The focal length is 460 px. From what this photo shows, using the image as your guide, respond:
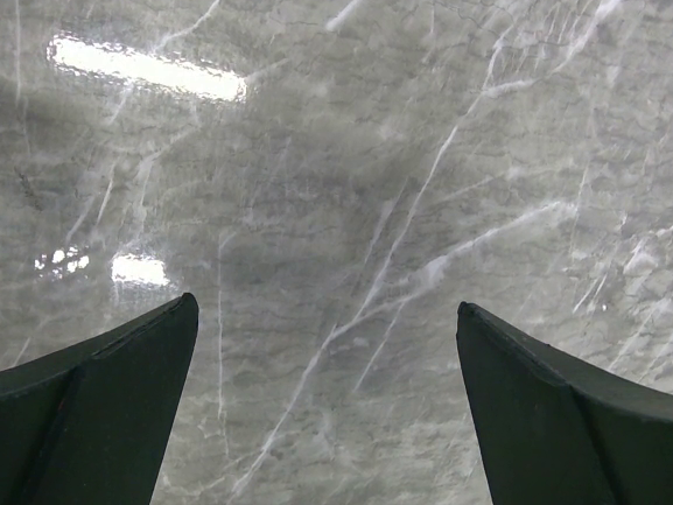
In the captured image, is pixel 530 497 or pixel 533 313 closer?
pixel 530 497

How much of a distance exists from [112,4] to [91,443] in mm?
173

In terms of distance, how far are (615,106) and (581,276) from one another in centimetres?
9.8

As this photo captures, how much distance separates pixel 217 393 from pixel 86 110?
5.77 inches

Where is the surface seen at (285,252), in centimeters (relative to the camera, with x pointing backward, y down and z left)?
(-22.6, 0.0, 2.5)

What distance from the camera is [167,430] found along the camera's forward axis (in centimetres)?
12.7

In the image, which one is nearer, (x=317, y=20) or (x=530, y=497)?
(x=530, y=497)

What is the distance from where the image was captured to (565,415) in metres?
0.07

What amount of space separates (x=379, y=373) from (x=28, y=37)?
22.4cm

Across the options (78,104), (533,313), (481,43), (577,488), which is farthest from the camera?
(533,313)

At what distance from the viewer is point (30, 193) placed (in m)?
0.20

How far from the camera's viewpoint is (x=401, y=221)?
9.26 inches

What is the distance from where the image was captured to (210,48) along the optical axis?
0.644 feet

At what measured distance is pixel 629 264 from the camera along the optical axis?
0.904 feet

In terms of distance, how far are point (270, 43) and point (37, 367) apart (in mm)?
163

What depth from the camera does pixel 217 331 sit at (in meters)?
0.23

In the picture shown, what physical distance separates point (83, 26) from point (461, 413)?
275mm

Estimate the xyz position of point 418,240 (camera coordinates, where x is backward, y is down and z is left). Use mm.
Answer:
(-240, -6, -43)

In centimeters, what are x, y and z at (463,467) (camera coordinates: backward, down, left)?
(-28.6, 13.6, -8.1)

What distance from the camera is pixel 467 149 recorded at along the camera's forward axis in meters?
0.23

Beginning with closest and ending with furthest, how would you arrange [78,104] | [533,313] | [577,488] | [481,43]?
1. [577,488]
2. [78,104]
3. [481,43]
4. [533,313]

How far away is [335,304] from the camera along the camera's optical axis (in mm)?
239

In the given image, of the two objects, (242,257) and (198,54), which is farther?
(242,257)
